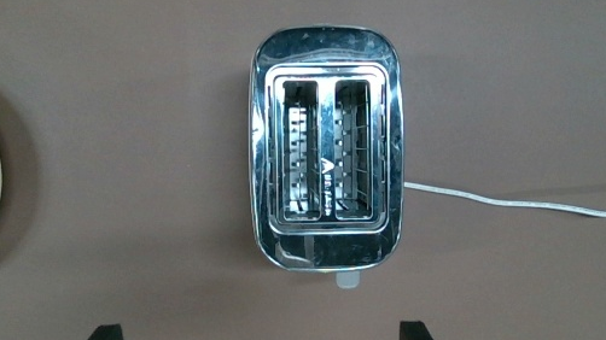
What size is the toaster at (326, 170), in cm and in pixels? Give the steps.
True size ≈ 24.4 cm
Edge pixels: (326, 27), (326, 270)
Size in pixels = 270 - 27 = 243 px
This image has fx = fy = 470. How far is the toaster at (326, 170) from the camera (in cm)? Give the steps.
Distance = focal length * true size / size in pixels = 470 * 24.4 / 243 = 47.2 cm
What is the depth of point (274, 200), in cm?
47.0
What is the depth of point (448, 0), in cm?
64.4
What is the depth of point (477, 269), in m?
0.659
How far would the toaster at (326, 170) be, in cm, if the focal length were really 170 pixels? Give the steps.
Distance = focal length * true size / size in pixels = 170 * 24.4 / 243 = 17.1 cm
